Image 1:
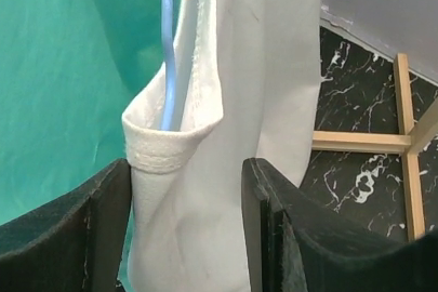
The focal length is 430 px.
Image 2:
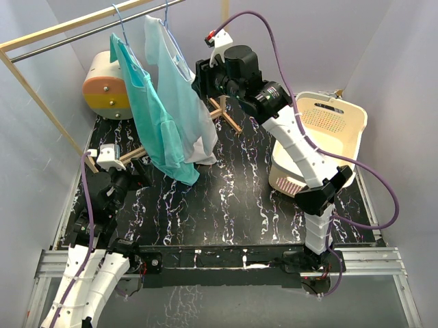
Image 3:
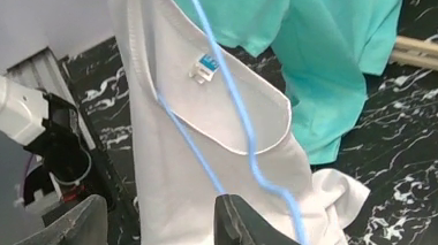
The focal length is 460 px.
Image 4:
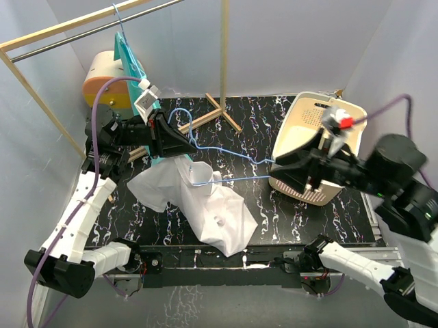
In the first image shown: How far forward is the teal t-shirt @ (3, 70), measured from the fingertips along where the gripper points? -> About 8.4 cm.
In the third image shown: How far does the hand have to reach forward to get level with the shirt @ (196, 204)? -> About 18.2 cm.
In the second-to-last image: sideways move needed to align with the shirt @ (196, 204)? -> 2.3 cm right.
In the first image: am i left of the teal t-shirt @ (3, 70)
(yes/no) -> No.
